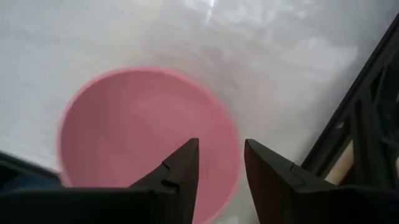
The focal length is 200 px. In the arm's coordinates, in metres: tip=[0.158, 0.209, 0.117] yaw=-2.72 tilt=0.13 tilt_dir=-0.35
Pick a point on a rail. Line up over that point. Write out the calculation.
Rail: pixel (368, 106)
Spot straight below the gripper: (219, 101)
Gap right in the picture ≈ 0.154 m
Gap up in the picture ≈ -0.002 m
Picture right, in the arm's axes = (cos(yaw), sin(yaw)) = (cos(-2.72), sin(-2.72)) = (-0.912, -0.409)
Picture up, in the arm's axes = (-sin(yaw), cos(yaw)) = (0.409, -0.912)
Move = gap right · picture right + gap up · picture up = 0.154 · (-0.912, -0.409) + (-0.002) · (0.409, -0.912) = (-0.141, -0.061) m
New position = tip + move = (0.158, 0.209) + (-0.141, -0.061) = (0.017, 0.148) m
Distance to move = √((-0.141)² + (-0.061)²) = 0.154 m
Lined up before moving (within 0.02 m)? 0.154 ≥ 0.02, so no
